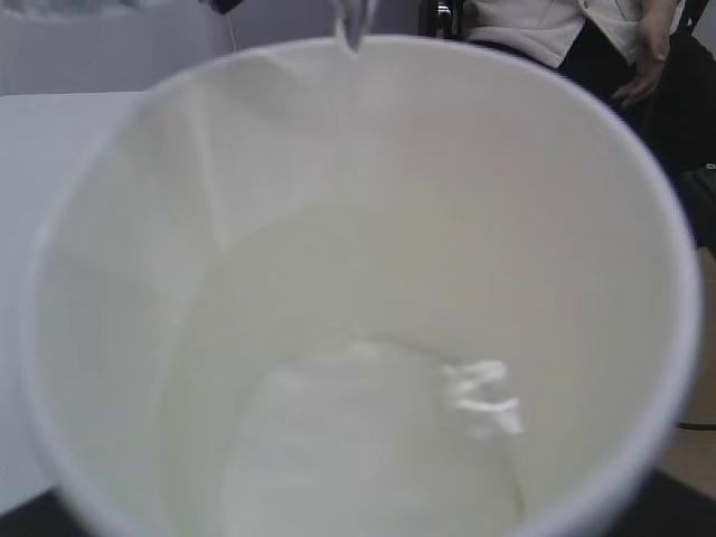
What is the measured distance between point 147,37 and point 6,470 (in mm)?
836

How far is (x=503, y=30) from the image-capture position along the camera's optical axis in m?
1.059

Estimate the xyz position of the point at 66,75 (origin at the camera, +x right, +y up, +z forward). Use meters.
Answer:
(-0.391, 0.234, 0.745)

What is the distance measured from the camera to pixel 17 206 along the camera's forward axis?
43.4cm

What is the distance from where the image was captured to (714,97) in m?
1.042

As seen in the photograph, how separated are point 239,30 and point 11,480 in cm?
121.8

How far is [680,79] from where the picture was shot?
1.067 m

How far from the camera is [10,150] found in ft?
1.664

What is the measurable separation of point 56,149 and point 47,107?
9.7cm

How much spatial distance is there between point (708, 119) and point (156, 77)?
3.377ft

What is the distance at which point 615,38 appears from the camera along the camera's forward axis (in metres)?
1.075

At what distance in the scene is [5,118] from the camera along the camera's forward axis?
561mm

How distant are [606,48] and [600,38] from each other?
2.6 cm

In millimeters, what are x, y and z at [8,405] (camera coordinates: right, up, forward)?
(-179, -80, 285)

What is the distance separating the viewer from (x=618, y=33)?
106.9cm

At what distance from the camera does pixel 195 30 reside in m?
1.100

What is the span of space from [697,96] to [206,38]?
0.977 metres

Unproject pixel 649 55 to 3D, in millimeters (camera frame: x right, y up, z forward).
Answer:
(555, 371, 1058)
